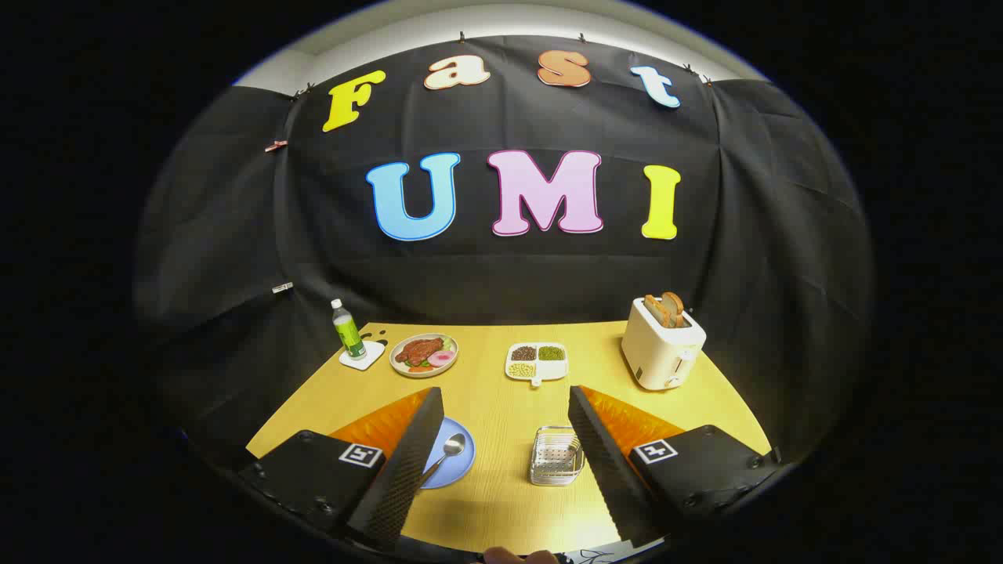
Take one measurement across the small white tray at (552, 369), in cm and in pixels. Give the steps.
Real span ≈ 16.3 cm
Edge pixels: (505, 365), (568, 365)
Span in pixels = 568 - 505 = 63 px
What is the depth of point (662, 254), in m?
0.776
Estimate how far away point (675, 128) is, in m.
0.571
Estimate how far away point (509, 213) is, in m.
0.761
